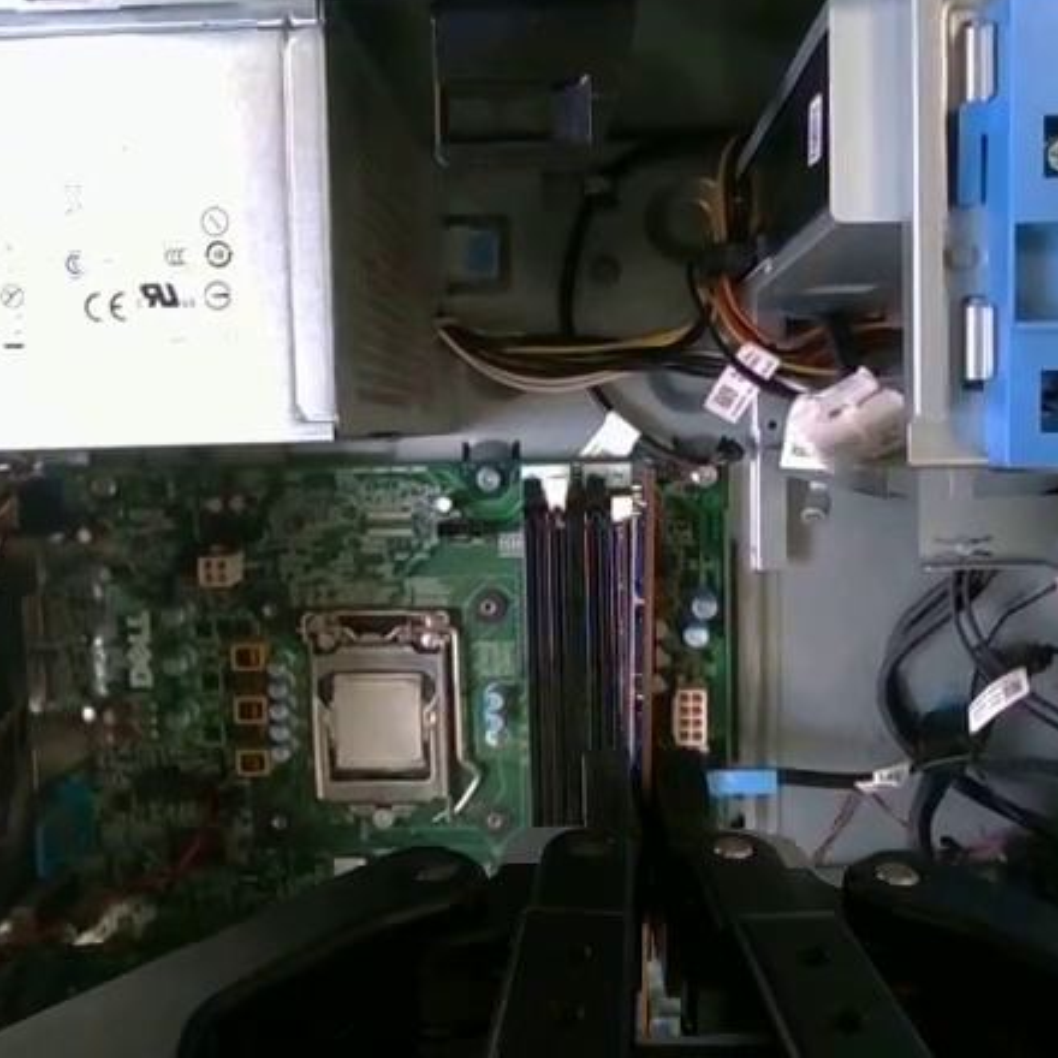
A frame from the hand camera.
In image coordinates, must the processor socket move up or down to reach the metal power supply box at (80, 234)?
up
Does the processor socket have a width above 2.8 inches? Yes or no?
No.
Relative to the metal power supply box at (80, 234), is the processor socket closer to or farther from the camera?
farther
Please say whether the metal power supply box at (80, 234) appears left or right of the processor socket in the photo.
left
